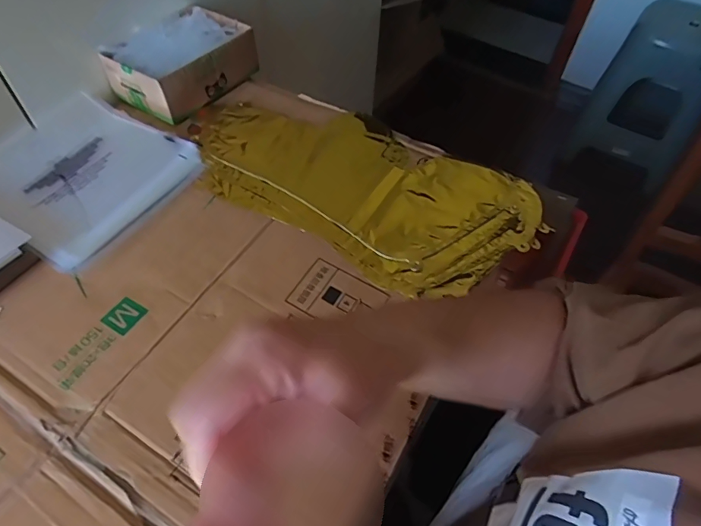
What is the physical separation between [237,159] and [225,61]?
0.564 feet

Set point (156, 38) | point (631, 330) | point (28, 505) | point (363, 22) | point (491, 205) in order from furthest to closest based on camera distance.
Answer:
point (363, 22)
point (156, 38)
point (491, 205)
point (28, 505)
point (631, 330)

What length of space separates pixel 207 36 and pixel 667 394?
2.306 feet

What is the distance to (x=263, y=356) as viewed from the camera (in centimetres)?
19.4

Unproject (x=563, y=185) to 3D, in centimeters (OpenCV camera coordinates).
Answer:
(54.9, -20.0, 118.2)

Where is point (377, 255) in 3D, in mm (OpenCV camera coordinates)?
(31, -10, 526)

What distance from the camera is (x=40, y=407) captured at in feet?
1.367

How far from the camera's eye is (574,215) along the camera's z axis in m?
0.950

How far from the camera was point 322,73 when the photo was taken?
1294 mm

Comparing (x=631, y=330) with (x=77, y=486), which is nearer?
(x=631, y=330)

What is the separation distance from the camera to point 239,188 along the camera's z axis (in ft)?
1.905

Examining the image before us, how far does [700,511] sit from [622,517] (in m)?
0.032

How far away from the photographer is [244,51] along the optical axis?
68.6cm

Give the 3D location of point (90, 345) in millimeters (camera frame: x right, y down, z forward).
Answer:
(-250, 78, 451)

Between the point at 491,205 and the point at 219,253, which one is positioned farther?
the point at 491,205

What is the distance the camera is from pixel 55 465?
15.35 inches

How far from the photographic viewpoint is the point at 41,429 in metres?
0.406

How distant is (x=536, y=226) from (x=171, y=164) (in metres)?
0.473

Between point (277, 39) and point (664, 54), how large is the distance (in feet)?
5.306

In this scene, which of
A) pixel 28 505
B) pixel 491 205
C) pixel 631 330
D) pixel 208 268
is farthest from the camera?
pixel 491 205

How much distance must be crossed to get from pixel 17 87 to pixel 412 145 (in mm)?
535

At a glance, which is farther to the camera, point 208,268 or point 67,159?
point 67,159

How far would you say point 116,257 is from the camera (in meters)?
0.511
